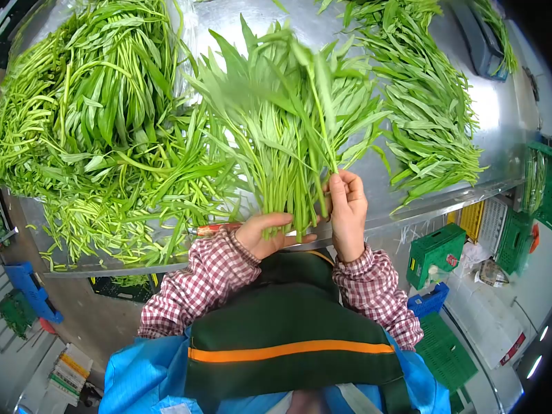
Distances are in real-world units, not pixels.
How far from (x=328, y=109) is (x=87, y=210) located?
22.49 inches

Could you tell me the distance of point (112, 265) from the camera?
453 millimetres

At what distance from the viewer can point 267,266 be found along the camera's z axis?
0.381 meters

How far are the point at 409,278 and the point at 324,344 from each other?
187.2 centimetres

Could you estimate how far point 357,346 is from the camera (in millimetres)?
178

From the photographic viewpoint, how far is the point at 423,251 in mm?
1398

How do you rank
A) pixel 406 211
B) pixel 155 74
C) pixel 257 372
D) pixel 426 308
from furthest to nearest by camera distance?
pixel 426 308 → pixel 406 211 → pixel 155 74 → pixel 257 372

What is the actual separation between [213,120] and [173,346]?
366 mm

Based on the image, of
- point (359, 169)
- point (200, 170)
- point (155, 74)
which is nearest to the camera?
point (155, 74)

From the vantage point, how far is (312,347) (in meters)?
0.175

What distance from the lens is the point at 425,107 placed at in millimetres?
343

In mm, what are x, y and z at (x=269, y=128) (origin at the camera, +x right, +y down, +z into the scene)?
(-8, -131, 340)

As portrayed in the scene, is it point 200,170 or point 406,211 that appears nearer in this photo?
point 200,170

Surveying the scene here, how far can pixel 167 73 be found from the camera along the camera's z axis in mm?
261

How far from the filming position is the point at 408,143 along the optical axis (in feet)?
1.298

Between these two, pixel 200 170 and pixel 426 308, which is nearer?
pixel 200 170

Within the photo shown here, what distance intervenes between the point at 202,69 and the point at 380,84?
0.376 meters

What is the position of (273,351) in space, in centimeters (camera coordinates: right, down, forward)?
(0.2, 13.8, 17.0)

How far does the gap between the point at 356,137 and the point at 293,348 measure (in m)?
0.401

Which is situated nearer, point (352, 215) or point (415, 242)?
point (352, 215)

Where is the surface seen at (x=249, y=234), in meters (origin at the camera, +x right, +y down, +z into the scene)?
(-0.038, 0.039, 0.300)

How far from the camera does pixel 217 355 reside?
16.4 centimetres

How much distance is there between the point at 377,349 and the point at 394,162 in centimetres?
41.1
